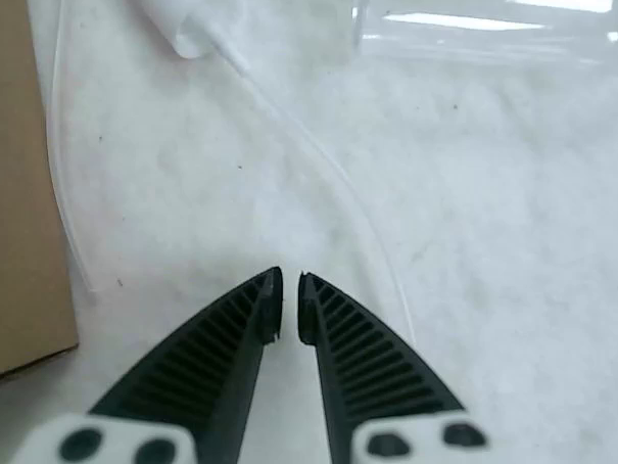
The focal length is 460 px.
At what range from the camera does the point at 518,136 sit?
180mm

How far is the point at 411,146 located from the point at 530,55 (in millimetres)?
59

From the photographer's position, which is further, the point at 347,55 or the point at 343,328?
the point at 347,55

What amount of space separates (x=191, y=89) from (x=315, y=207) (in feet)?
0.22

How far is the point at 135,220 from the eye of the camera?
0.17 m

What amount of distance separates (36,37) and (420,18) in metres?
0.15

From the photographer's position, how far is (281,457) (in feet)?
0.53

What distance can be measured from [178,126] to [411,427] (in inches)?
5.55

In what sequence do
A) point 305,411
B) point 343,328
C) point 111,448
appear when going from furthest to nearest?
point 305,411 → point 343,328 → point 111,448

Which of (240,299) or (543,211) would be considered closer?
(240,299)

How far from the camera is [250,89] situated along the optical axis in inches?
7.04

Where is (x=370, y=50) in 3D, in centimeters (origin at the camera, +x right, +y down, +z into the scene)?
(2.4, -7.1, 18.1)

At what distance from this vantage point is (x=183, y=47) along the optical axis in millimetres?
169

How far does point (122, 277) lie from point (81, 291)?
1.5 centimetres

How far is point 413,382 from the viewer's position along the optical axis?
0.306ft

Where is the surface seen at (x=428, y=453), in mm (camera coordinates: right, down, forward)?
(19, 35, 73)

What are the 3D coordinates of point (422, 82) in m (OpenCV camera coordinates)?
(0.044, -0.058, 0.181)

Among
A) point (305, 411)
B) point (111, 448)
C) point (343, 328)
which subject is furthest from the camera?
point (305, 411)

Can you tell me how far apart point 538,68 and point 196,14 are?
131mm

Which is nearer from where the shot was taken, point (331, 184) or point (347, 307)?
point (347, 307)

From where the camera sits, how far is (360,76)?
0.592ft

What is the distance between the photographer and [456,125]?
0.590ft

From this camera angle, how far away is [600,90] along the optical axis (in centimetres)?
18.2
